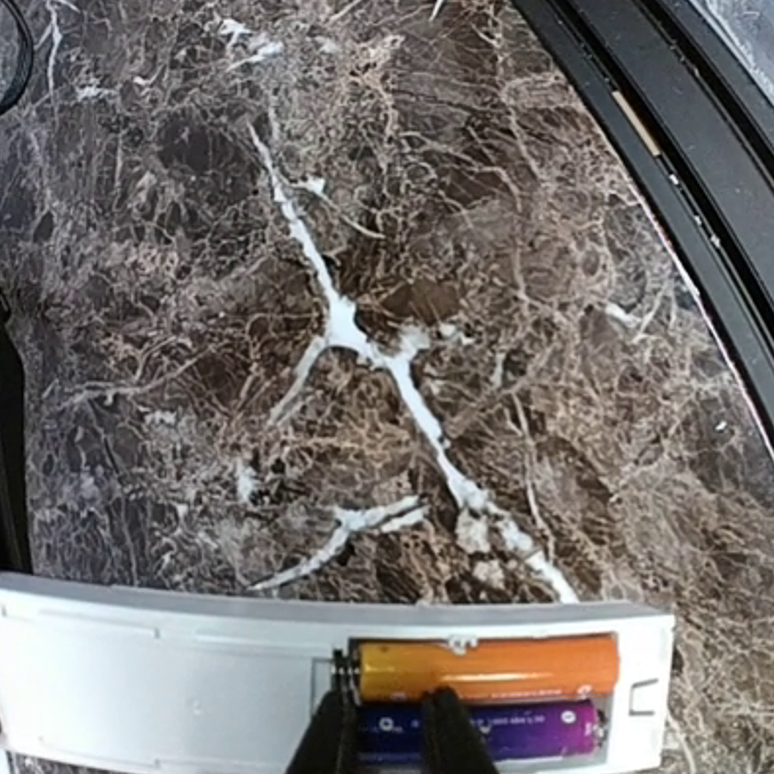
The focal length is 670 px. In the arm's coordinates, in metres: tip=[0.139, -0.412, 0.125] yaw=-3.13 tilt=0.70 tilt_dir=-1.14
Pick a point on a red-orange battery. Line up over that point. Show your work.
Red-orange battery: at (551, 669)
Spot straight below the gripper: (392, 714)
Gap right in the image ≈ 0.023 m
Gap up in the image ≈ 0.005 m
Image right, in the arm's axes = (cos(yaw), sin(yaw)) = (cos(-3.13), sin(-3.13)) = (-1.000, -0.012)
Image up, in the arm's axes = (-sin(yaw), cos(yaw)) = (0.012, -1.000)
Move = gap right * image right + gap up * image up = 0.023 * (-1.000, -0.012) + 0.005 * (0.012, -1.000) = (-0.023, -0.005) m
New position = tip + move = (0.139, -0.412) + (-0.023, -0.005) = (0.116, -0.417) m
Length of the move = sqrt((-0.023)^2 + (-0.005)^2) = 0.024 m
Lined up before moving (within 0.02 m)? 0.024 >= 0.02, so no
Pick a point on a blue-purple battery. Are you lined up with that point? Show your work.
Blue-purple battery: at (537, 729)
Spot straight below the gripper: (392, 714)
Gap right in the image ≈ 0.021 m
Gap up in the image ≈ -0.006 m
Image right, in the arm's axes = (cos(yaw), sin(yaw)) = (cos(-3.13), sin(-3.13)) = (-1.000, -0.012)
Image up, in the arm's axes = (-sin(yaw), cos(yaw)) = (0.012, -1.000)
Move = gap right * image right + gap up * image up = 0.021 * (-1.000, -0.012) + (-0.006) * (0.012, -1.000) = (-0.021, 0.006) m
New position = tip + move = (0.139, -0.412) + (-0.021, 0.006) = (0.118, -0.406) m
Length of the move = sqrt((-0.021)^2 + 0.006^2) = 0.022 m
Lined up (within 0.02 m)? 0.022 >= 0.02, so no
